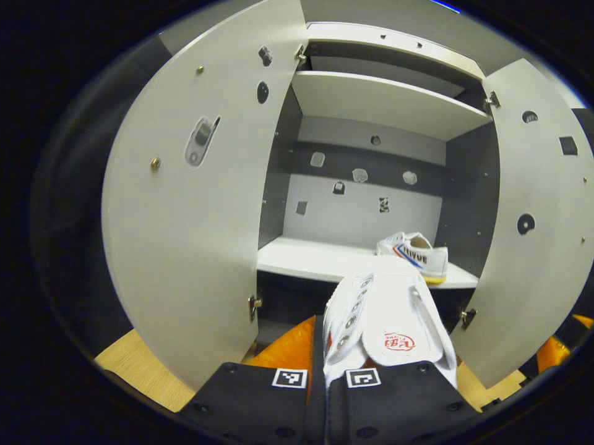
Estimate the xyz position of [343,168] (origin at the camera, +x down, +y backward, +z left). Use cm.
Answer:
(-17.6, -53.1, -12.9)

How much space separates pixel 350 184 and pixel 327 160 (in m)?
0.103

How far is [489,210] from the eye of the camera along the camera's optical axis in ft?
0.932

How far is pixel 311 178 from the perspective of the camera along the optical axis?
547 mm

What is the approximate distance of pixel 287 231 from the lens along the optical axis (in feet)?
1.939

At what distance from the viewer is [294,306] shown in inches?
19.71

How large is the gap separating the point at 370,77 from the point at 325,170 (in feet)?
1.047

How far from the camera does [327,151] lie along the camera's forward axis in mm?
525

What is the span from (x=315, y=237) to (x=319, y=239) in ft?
0.047

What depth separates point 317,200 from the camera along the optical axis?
55.9cm

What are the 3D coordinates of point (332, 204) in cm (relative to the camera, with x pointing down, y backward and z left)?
(-5.9, -55.5, -10.1)

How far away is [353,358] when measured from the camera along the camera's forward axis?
0.247 feet

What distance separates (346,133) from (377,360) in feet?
1.907

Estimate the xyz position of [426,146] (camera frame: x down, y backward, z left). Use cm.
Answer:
(-27.7, -47.5, -39.2)

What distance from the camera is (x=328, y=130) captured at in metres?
0.509

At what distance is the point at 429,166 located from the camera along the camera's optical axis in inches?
19.26

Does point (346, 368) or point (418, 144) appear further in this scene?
point (418, 144)

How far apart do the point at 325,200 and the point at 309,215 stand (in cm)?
6.6

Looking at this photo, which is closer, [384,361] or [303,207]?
[384,361]

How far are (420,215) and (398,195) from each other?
10.5 cm

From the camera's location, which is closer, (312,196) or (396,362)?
(396,362)
